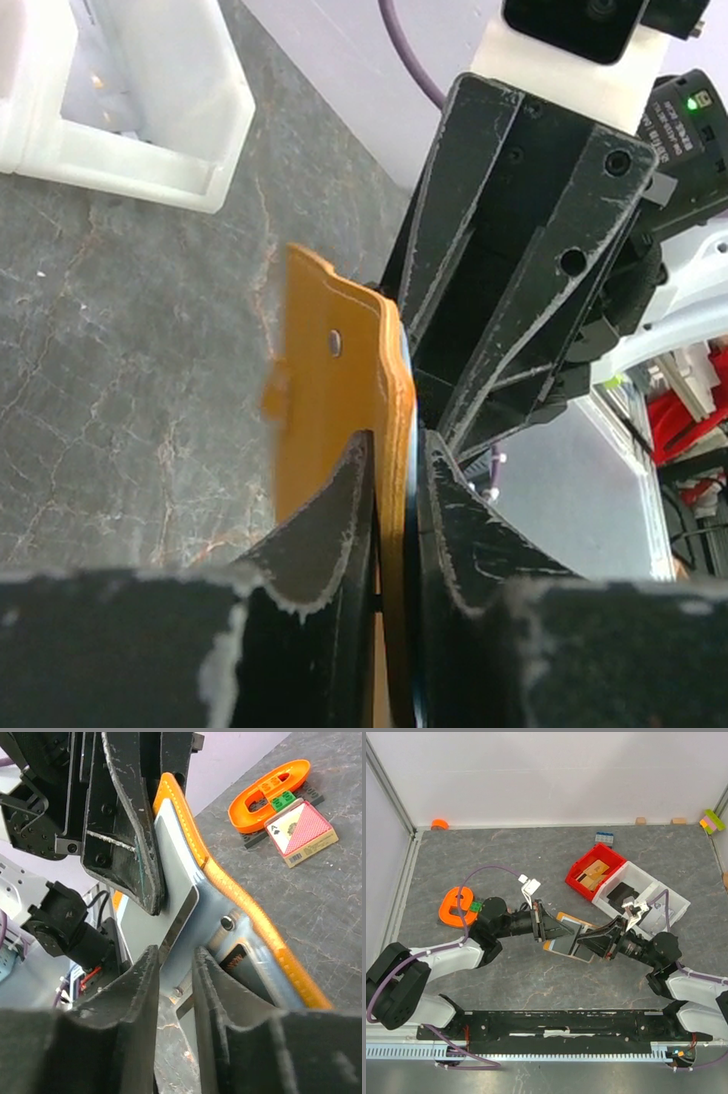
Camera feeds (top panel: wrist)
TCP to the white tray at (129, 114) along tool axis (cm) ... 29.6
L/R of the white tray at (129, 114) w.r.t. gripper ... left
